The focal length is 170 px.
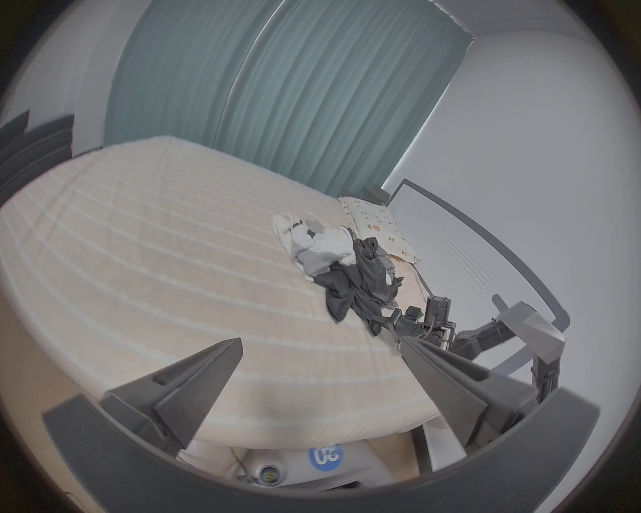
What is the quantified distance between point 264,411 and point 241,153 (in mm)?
1835

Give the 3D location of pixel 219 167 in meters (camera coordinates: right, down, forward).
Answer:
(-0.605, -0.540, 0.890)

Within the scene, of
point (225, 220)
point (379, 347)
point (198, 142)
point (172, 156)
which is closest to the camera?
point (379, 347)

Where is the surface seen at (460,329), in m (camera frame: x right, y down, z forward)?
(0.641, 0.333, 0.616)

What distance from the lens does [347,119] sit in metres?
1.31

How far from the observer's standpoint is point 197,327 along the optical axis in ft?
0.89

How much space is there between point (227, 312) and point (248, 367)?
12.2 cm

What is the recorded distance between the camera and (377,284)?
573 mm

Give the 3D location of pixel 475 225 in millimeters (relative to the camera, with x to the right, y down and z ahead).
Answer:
(797, -155, 693)

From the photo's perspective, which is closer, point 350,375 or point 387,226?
point 350,375

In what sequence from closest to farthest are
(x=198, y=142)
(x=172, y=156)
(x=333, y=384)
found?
(x=333, y=384), (x=172, y=156), (x=198, y=142)

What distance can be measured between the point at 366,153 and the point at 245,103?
1.23 metres

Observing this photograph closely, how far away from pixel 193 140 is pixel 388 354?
2153 millimetres

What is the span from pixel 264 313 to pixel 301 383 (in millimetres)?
170

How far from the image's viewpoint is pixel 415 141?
138.2 cm

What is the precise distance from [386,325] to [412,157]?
160.7cm

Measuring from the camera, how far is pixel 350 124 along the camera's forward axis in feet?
4.40

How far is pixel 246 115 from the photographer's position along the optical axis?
1201mm

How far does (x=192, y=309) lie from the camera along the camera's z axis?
0.946ft

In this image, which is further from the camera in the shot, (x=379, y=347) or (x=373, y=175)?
(x=373, y=175)

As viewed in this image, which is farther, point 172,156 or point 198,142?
point 198,142

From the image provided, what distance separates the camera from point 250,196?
0.77 metres

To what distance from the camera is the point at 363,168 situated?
5.396ft
